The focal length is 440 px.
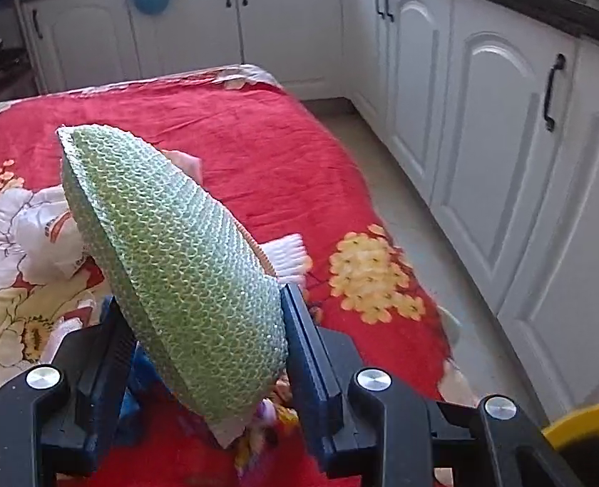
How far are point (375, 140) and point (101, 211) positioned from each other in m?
1.638

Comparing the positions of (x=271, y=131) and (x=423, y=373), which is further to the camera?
(x=271, y=131)

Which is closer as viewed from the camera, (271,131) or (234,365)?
(234,365)

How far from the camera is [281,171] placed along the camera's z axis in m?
0.440

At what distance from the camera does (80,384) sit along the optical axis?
75mm

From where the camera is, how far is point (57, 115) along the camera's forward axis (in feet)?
1.871

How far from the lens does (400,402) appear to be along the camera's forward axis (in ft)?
0.261

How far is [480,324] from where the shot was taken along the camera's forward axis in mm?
972

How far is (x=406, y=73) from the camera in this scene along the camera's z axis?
3.843 feet

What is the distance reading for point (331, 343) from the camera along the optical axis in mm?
98

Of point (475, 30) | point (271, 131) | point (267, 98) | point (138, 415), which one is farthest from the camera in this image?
point (475, 30)

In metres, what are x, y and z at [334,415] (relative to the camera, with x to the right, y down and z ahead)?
(0.008, 0.033, 0.080)

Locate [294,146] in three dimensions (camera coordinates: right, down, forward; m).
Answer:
(-0.004, -0.105, 0.471)

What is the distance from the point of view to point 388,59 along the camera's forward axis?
1.280m

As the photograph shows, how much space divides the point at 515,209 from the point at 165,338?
32.77 inches

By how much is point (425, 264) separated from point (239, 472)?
1.012 m

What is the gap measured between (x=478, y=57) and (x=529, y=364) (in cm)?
61.3
